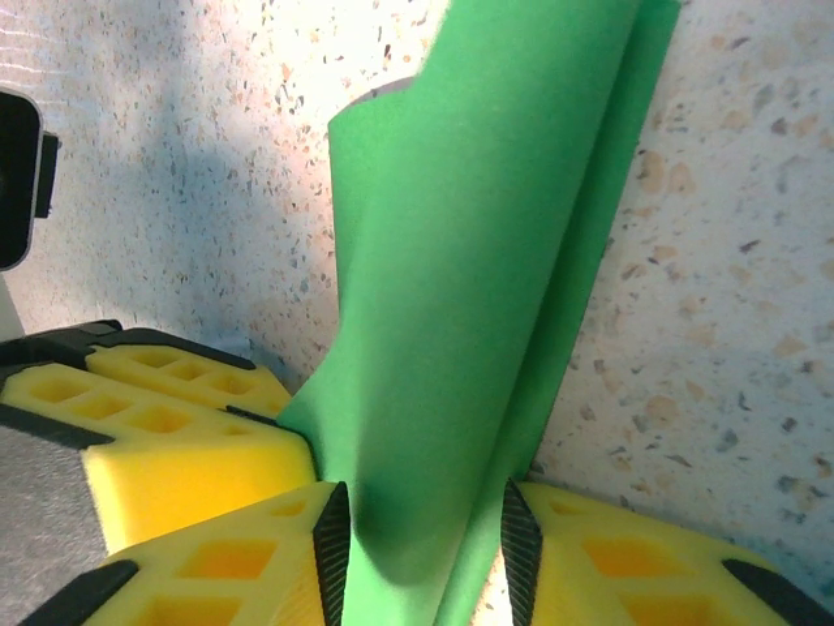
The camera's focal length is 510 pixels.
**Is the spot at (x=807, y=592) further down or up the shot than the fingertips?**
In the shot, the spot at (x=807, y=592) appears further down.

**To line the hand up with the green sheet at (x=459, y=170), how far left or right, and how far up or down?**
The end effector points straight at the green sheet at (x=459, y=170) after shifting 0.5 cm right and 5.8 cm up.

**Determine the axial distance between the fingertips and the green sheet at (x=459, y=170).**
To be level with the green sheet at (x=459, y=170), the gripper must still advance 0.9 cm.

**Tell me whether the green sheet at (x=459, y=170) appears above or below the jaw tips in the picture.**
The green sheet at (x=459, y=170) appears above the jaw tips in the picture.

